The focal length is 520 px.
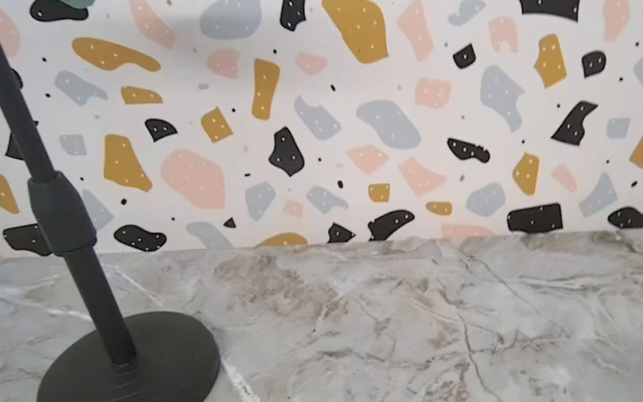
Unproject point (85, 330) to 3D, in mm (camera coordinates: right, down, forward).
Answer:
(-180, 99, 457)

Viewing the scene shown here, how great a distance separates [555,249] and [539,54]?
167 millimetres

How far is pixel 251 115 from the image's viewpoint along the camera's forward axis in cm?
50.0

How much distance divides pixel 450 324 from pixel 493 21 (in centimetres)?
24.0

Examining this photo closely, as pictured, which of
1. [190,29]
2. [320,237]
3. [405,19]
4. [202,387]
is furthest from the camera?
[320,237]

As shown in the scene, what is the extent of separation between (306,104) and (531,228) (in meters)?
0.25

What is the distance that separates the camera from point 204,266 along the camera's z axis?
511 mm

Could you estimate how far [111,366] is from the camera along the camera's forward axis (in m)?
0.39

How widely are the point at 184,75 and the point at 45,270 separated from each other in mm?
215

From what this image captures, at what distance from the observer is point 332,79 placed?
18.71 inches

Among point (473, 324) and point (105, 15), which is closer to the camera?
point (473, 324)

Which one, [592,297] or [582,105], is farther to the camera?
[582,105]

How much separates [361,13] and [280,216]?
0.20 m

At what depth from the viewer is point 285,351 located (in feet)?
1.32

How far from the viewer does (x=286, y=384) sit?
372mm

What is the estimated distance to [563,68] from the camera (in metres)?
0.44

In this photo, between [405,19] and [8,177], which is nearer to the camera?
[405,19]

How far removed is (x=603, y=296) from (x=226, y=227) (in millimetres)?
365

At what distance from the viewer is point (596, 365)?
13.26 inches

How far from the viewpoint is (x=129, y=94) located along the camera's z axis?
509 mm

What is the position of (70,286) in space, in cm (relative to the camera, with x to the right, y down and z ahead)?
(-21.2, 7.4, 51.4)

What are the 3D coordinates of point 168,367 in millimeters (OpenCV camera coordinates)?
(-100, 109, 381)

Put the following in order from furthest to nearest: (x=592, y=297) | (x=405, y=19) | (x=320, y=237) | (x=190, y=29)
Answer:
(x=320, y=237), (x=190, y=29), (x=405, y=19), (x=592, y=297)
